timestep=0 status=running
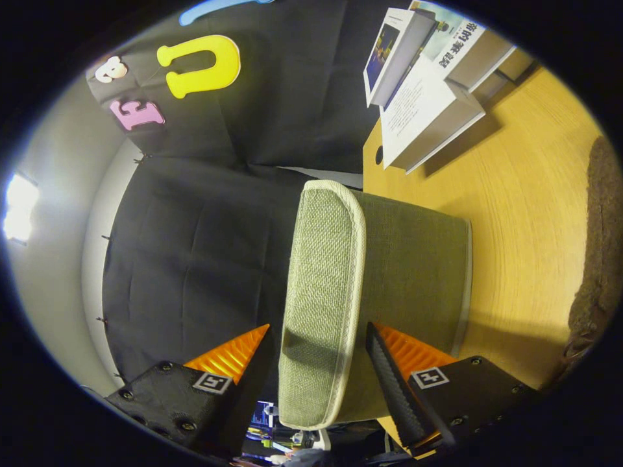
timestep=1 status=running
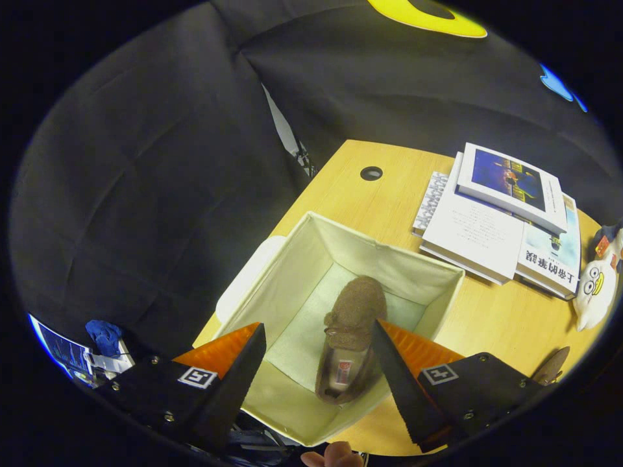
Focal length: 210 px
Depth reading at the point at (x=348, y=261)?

309 mm

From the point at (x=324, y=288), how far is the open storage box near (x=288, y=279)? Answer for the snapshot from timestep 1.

105 mm

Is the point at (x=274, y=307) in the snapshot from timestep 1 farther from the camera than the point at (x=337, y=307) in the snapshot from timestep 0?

yes

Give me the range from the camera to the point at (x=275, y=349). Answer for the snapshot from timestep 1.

309 mm

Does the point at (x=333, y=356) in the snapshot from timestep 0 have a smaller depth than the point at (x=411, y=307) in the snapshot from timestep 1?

yes

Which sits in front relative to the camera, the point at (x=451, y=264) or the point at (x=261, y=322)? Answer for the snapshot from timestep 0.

the point at (x=451, y=264)

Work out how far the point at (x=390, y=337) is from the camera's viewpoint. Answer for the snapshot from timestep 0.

108 mm

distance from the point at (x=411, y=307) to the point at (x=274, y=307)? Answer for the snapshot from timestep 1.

206 mm

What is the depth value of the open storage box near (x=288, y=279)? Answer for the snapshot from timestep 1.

269 mm

